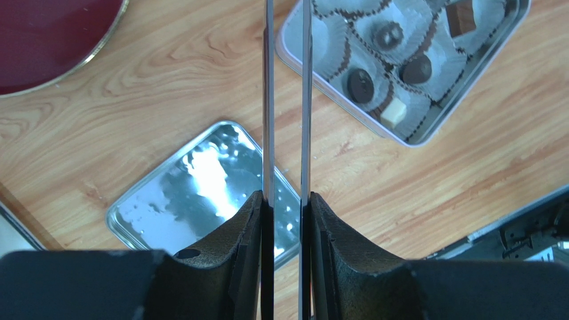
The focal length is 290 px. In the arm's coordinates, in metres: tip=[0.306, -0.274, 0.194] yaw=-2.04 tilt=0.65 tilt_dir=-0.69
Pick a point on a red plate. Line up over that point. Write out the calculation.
Red plate: at (56, 31)
Going straight down, the gripper lands at: (262, 141)
Offset right in the picture ≈ -0.188 m
Offset up in the picture ≈ 0.108 m
Picture right, in the arm's axes = (cos(yaw), sin(yaw)) = (cos(-2.04), sin(-2.04)) = (-0.452, -0.892)
Picture up, in the arm's axes = (-sin(yaw), cos(yaw)) = (0.892, -0.452)
Move = offset right × picture right + offset up × picture up = -0.188 × (-0.452, -0.892) + 0.108 × (0.892, -0.452) = (0.181, 0.119) m
New position = tip + move = (0.306, -0.274) + (0.181, 0.119) = (0.487, -0.155) m
Length of the move = √(0.181² + 0.119²) = 0.217 m
Already lined up (within 0.02 m)? 0.217 ≥ 0.02, so no
